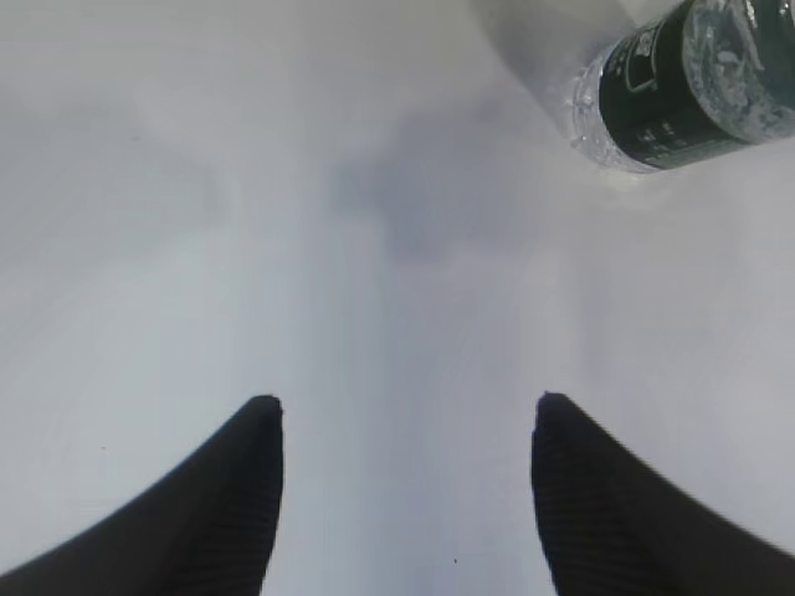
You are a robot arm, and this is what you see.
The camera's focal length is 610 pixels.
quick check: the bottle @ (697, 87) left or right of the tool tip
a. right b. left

a.

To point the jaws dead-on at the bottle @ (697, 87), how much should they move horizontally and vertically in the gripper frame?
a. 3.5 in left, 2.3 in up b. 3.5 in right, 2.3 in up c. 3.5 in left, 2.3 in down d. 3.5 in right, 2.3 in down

b.

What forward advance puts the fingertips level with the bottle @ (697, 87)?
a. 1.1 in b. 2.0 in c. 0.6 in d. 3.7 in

d.

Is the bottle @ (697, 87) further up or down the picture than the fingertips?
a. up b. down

a.

